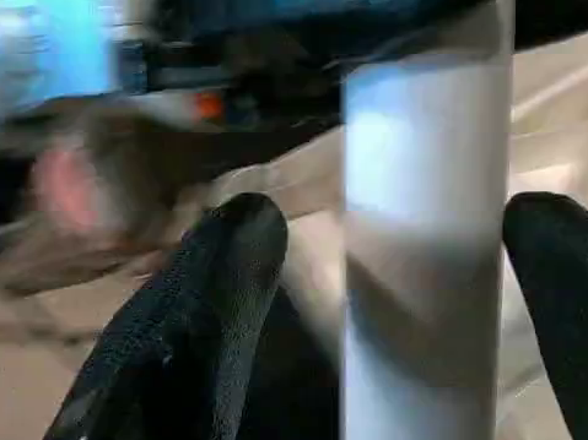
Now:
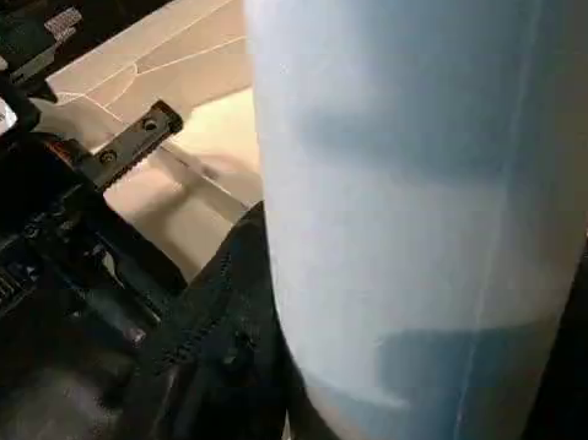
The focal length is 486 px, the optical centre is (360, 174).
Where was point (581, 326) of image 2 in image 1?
on the gripper
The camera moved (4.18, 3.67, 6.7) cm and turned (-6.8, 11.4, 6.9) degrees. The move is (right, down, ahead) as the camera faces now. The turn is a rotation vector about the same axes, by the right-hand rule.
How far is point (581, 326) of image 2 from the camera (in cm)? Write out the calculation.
Match in image 1: it moves with the camera, so can't triangulate
Depth by eye ≈ 7.0 cm
